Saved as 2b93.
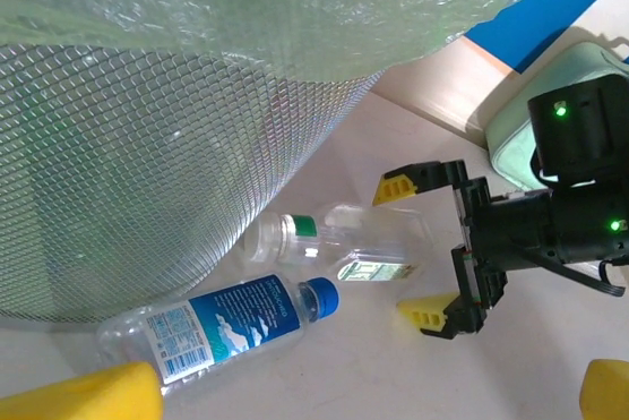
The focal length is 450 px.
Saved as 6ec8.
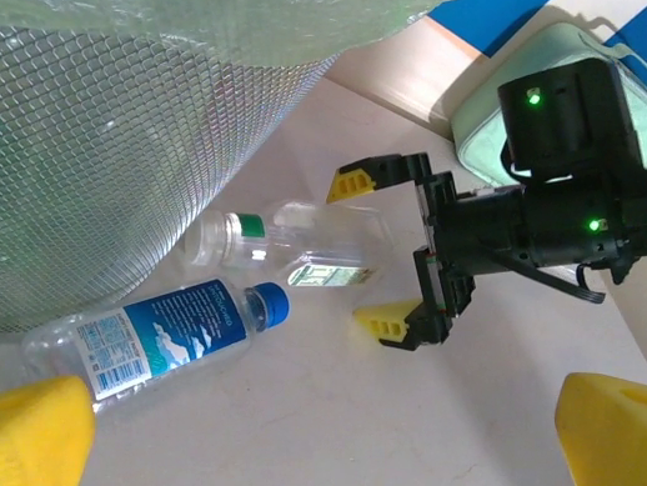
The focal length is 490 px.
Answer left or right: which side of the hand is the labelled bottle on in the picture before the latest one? left
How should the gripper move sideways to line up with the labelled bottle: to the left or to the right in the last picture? left
